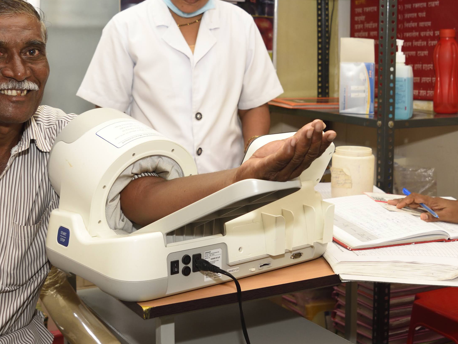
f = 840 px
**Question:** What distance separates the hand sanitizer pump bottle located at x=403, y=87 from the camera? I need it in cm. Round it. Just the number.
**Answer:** 225

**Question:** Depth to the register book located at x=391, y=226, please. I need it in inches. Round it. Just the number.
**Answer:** 67

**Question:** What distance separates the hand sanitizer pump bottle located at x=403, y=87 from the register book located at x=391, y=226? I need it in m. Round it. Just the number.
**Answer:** 0.63

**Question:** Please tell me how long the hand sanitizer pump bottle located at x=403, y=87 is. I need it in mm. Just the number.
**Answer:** 214

